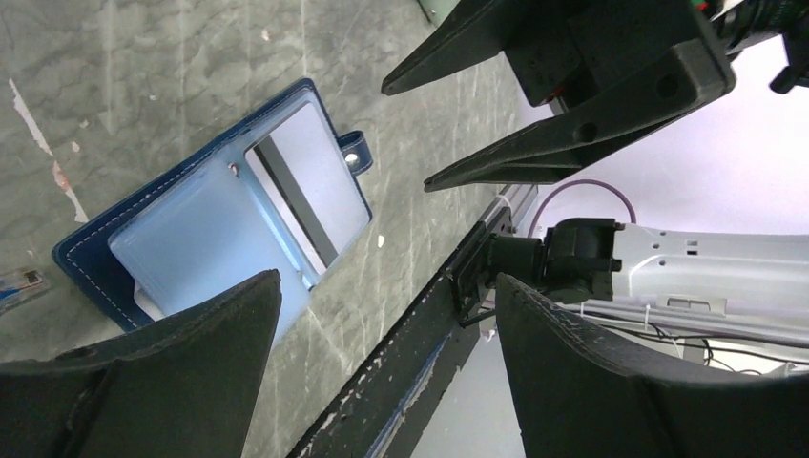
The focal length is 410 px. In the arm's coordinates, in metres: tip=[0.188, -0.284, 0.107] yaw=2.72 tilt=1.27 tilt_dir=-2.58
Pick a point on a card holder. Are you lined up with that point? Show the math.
Card holder: at (85, 258)
Spot straight below the gripper: (216, 269)
Gap right in the image ≈ -0.057 m
Gap up in the image ≈ 0.006 m
Image right, in the arm's axes = (cos(yaw), sin(yaw)) = (cos(2.72), sin(2.72)) = (-0.912, 0.409)
Image up, in the arm's axes = (-sin(yaw), cos(yaw)) = (-0.409, -0.912)
Move = gap right × image right + gap up × image up = -0.057 × (-0.912, 0.409) + 0.006 × (-0.409, -0.912) = (0.050, -0.029) m
Target = tip + move = (0.188, -0.284) + (0.050, -0.029) = (0.238, -0.313) m
Length of the move = √(0.050² + (-0.029)²) = 0.058 m
Lined up (within 0.02 m)? 0.058 ≥ 0.02, so no
